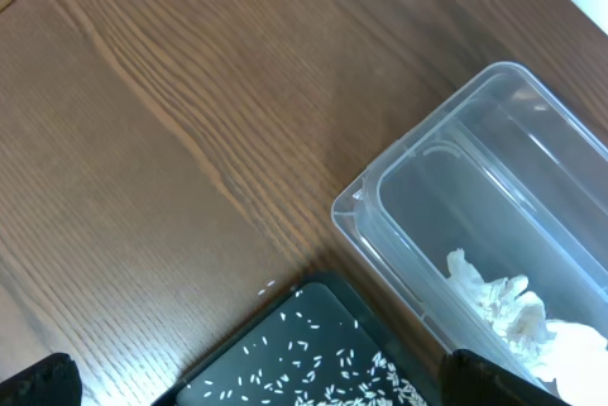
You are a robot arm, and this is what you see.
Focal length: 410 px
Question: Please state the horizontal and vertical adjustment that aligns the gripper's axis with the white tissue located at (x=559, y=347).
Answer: Right 22.2 cm / down 13.6 cm.

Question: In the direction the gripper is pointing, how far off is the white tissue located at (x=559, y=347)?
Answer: 15.9 cm.

